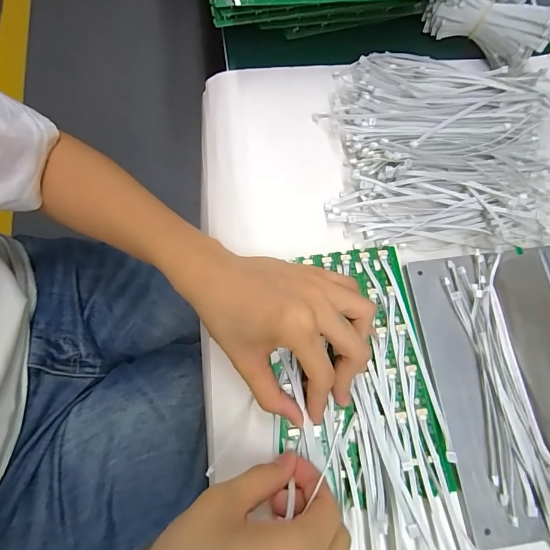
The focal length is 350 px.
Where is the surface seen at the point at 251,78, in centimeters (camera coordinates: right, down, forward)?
(-2.4, -20.4, 35.0)

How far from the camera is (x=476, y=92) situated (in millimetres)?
316

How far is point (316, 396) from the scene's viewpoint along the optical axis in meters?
0.247

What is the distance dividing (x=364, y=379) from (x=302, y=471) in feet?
0.255

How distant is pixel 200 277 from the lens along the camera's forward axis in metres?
0.256

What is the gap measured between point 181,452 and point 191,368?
76 millimetres

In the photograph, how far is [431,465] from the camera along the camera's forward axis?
268mm

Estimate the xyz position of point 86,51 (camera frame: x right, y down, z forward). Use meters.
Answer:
(-0.916, -1.092, 1.601)

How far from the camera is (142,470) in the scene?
34.2cm

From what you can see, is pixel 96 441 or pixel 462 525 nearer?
pixel 462 525

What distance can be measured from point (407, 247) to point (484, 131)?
0.128 metres

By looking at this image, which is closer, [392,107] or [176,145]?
[392,107]

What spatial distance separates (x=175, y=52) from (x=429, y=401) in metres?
1.825

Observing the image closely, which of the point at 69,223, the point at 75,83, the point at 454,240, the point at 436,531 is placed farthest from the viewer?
the point at 75,83

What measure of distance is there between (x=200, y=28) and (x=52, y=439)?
1690mm

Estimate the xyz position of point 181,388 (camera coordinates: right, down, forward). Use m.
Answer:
(-0.096, 0.113, 0.369)

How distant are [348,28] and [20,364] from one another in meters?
0.469

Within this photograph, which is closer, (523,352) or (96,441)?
(523,352)

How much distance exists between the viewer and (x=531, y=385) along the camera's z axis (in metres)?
0.276

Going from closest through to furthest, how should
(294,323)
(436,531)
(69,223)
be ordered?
1. (294,323)
2. (436,531)
3. (69,223)

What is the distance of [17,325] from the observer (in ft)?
1.070

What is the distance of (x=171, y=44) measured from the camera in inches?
60.98

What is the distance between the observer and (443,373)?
276mm
